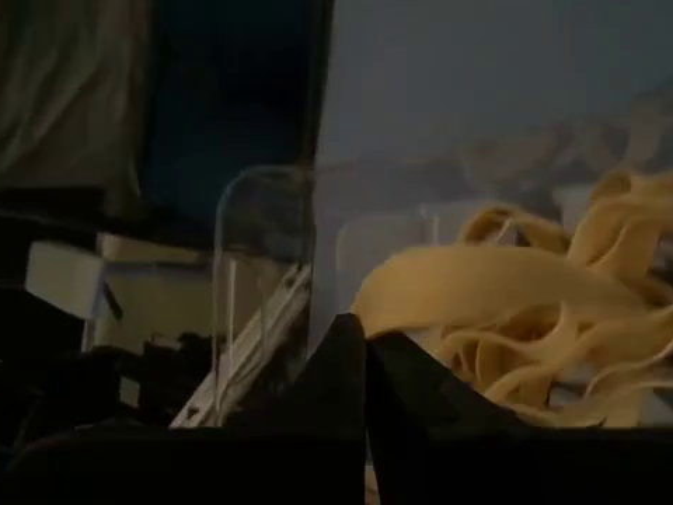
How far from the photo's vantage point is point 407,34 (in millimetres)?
313

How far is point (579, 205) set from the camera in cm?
24.6

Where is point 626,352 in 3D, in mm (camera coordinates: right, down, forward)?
(121, 42, 193)

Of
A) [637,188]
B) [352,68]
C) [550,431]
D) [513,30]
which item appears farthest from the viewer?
[352,68]

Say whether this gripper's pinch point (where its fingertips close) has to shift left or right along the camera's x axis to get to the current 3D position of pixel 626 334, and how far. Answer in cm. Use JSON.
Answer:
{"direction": "right", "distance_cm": 11.2}

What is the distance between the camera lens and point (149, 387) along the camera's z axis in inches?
16.44

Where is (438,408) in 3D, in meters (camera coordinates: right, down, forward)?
(0.014, 0.021, 0.063)

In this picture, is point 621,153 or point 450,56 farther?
point 450,56

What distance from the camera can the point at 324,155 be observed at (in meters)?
0.342

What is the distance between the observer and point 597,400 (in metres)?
0.197

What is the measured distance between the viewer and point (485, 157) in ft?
0.906

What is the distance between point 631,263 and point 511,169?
0.290 ft

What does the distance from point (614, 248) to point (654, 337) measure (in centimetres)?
3.9

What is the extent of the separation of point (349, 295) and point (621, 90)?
19.5 cm

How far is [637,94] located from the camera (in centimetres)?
23.6

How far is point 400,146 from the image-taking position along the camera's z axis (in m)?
0.308

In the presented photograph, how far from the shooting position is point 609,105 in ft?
0.797

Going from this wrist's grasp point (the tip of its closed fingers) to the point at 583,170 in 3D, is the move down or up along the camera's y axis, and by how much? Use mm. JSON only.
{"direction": "up", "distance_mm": 63}

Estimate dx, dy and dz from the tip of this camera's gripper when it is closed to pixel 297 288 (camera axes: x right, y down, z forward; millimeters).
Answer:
(-36, 7, 229)

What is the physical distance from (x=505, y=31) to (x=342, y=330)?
255 millimetres

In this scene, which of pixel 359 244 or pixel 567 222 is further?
pixel 359 244

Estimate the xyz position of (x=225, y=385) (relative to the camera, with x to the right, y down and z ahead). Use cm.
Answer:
(-7.2, 8.5, 29.0)

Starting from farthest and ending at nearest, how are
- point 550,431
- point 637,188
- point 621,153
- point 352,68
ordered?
1. point 352,68
2. point 621,153
3. point 637,188
4. point 550,431

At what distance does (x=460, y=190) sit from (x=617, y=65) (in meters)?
0.101

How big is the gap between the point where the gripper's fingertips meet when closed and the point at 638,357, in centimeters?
14.7

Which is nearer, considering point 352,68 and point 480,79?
point 480,79

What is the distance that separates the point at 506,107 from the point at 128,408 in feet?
1.336
